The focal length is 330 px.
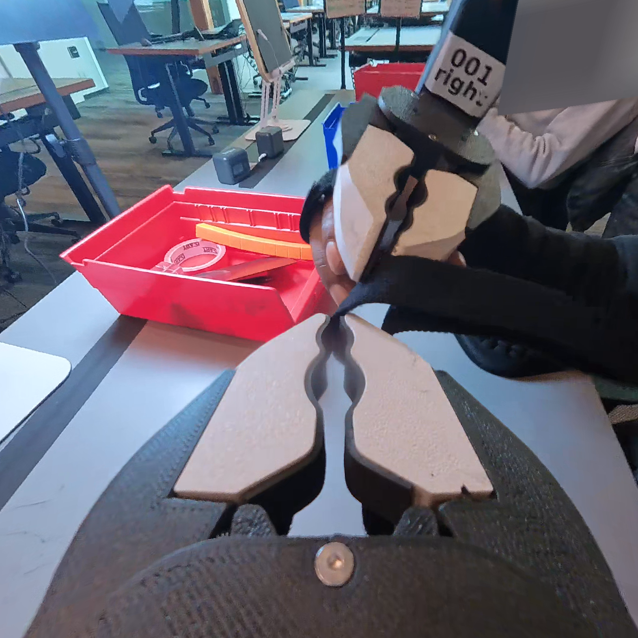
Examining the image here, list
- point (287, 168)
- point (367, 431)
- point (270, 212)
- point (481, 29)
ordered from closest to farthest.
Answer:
point (367, 431) → point (481, 29) → point (270, 212) → point (287, 168)

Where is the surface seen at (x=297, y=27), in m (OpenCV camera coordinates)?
(-0.267, -3.926, 4.722)

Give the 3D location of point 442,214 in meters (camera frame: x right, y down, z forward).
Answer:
(0.055, -0.046, 0.145)

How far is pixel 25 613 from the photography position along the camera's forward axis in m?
0.242

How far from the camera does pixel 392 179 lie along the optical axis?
5.67 inches

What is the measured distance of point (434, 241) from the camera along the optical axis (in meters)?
0.133

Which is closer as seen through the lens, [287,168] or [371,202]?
[371,202]

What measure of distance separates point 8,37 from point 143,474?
0.670 m

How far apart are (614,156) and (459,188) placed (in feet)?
3.037

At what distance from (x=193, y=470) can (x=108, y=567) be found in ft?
0.063

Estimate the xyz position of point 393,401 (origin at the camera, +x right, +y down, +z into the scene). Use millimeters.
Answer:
(20, 21, 83)

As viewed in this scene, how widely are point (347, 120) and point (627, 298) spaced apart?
31.3 centimetres

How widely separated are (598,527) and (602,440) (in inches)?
3.43

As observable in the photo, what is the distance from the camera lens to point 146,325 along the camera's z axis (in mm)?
467

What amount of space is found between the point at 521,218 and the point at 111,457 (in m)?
0.446

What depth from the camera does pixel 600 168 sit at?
787 millimetres

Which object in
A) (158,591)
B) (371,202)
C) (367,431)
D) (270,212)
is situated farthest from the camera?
(270,212)

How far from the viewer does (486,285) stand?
0.361ft

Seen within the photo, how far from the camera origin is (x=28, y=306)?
1685 mm

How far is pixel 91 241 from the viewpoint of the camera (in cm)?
44.4

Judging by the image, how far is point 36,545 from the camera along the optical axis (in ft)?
0.905

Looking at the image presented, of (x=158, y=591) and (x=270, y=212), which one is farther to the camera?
(x=270, y=212)

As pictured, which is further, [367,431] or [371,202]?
[371,202]
